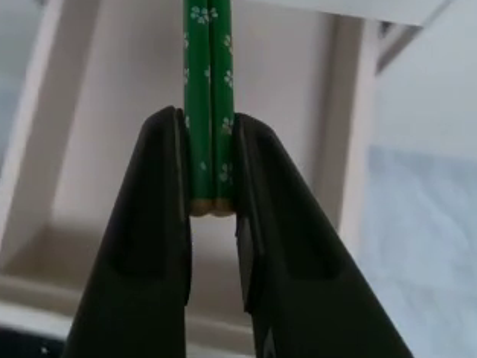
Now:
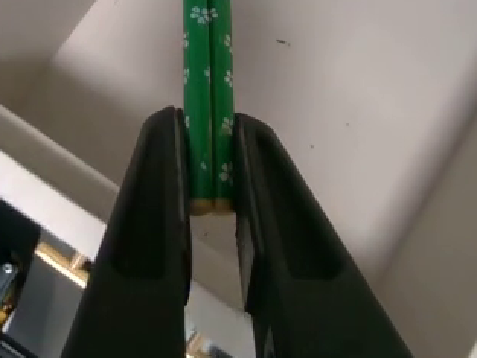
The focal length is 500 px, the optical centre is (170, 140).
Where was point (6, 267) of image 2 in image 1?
out of view
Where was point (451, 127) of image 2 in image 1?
[314, 157]
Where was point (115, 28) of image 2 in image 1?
[80, 188]
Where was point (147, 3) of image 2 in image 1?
[93, 165]
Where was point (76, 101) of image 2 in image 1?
[76, 244]
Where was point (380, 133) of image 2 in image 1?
hidden
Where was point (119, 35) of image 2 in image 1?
[85, 192]
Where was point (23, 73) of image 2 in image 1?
[38, 245]
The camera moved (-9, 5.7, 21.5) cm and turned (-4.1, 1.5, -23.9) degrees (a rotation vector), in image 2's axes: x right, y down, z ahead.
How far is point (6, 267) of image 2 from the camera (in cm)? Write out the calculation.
Match in image 1: out of view, so can't triangulate
Estimated depth ≈ 57.0 cm
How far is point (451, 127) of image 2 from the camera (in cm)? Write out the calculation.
Match in image 1: (314, 157)
Lens distortion: small
Corrected for the turn = (314, 157) rotated by (4.1, -1.5, 23.9) degrees = (288, 176)
Parallax in x = 288 - 451 = -163 px
Pixels from centre = 288 - 170 = 118 px
Depth = (focal length · move right - pixels from centre · move ahead) / parallax = (500 · (-9) - 118 · 21.5) / (-163) = (-4500 - 2537) / (-163) = -7037 / (-163) = 43.2 cm
